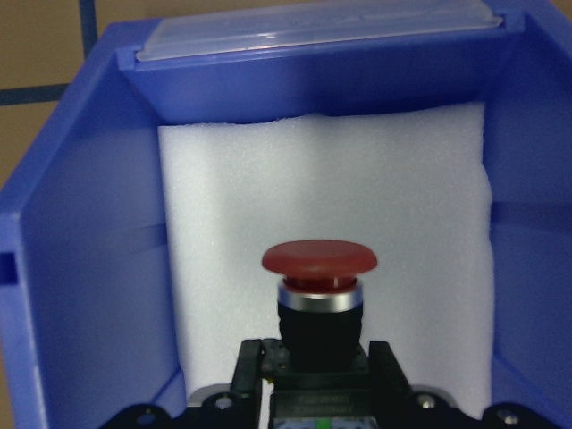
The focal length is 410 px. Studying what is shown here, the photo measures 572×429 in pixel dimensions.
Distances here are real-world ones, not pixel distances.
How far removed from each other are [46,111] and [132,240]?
129mm

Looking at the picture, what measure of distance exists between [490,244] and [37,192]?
0.664 feet

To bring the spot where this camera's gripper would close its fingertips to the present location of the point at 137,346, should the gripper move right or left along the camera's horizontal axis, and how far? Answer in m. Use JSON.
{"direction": "left", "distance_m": 0.081}

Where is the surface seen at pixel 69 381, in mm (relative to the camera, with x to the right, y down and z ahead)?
(-74, 55, 139)

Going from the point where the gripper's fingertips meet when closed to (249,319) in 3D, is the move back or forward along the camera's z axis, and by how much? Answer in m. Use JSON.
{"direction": "forward", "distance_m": 0.067}

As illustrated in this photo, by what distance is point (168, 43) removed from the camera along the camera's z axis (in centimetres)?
18.4

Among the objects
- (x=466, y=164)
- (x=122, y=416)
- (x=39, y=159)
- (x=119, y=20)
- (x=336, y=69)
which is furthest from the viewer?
(x=119, y=20)

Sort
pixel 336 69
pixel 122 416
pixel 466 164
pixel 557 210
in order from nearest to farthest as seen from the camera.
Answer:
pixel 122 416 < pixel 557 210 < pixel 336 69 < pixel 466 164

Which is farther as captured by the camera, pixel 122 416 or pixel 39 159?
pixel 39 159

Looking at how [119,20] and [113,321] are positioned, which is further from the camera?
[119,20]

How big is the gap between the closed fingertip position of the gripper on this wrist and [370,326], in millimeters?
70

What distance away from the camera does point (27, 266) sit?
0.123 metres

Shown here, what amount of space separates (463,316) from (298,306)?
0.123 m

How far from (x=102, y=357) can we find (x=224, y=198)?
98mm

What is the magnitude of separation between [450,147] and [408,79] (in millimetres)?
42

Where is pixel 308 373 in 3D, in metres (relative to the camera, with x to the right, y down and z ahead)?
(0.006, 0.050, 0.131)

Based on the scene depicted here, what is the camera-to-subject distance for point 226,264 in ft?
0.740

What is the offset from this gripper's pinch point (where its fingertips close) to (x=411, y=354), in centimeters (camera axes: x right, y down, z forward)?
(5.4, 1.7, 6.2)

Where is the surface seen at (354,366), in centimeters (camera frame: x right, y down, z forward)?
(2.2, 4.9, 13.6)

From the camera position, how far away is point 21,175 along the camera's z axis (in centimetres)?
13.2

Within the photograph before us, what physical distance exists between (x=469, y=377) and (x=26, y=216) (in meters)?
0.217

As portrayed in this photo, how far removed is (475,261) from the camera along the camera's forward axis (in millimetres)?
215

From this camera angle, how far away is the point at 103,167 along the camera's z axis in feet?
0.551

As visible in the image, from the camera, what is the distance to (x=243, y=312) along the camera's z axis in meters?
0.227

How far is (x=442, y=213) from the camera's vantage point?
0.215 m

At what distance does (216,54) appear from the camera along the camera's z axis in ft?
0.598

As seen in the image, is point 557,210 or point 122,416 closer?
point 122,416
